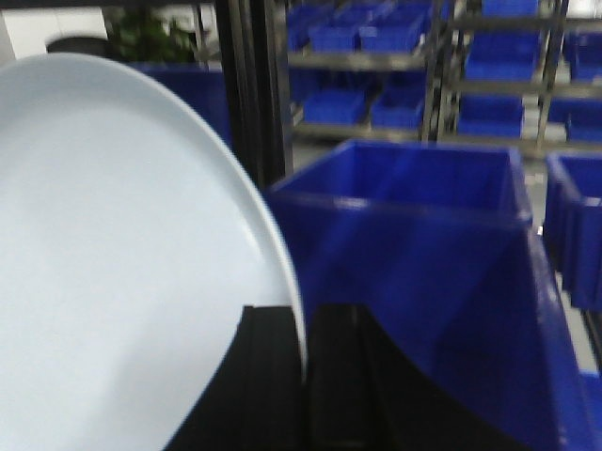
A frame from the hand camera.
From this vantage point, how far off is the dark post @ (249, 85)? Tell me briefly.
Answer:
The camera is 80.0 cm from the dark post @ (249, 85).
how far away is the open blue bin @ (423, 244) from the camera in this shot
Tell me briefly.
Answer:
The camera is 52.3 cm from the open blue bin @ (423, 244).
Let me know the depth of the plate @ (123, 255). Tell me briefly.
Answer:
I'd say 16.2 cm.
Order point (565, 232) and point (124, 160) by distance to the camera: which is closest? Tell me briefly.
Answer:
Point (124, 160) is the nearer one.
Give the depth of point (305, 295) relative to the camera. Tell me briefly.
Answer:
The depth is 62.3 cm.
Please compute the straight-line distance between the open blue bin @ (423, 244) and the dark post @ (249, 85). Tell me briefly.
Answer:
Close to 44.1 cm.
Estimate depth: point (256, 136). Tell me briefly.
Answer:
About 82.1 cm.
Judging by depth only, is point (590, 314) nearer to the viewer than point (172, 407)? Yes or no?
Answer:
No
